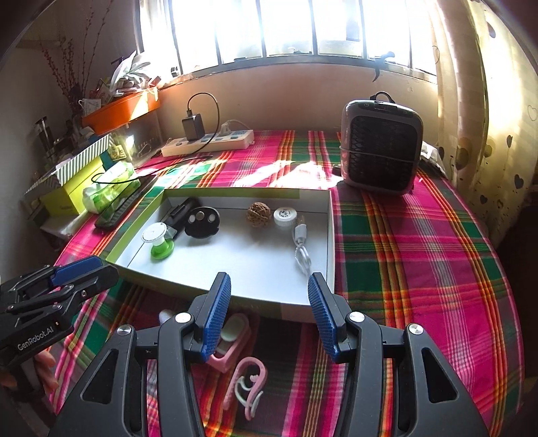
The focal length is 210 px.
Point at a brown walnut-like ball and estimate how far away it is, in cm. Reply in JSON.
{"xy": [259, 214], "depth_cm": 23.3}
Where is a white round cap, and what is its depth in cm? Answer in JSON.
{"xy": [285, 216], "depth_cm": 23.1}
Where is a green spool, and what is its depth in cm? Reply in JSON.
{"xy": [158, 240], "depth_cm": 21.8}
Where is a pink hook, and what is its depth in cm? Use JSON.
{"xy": [248, 386], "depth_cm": 11.8}
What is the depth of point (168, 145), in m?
0.510
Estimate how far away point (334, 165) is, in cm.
34.3
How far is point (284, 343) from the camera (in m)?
0.149
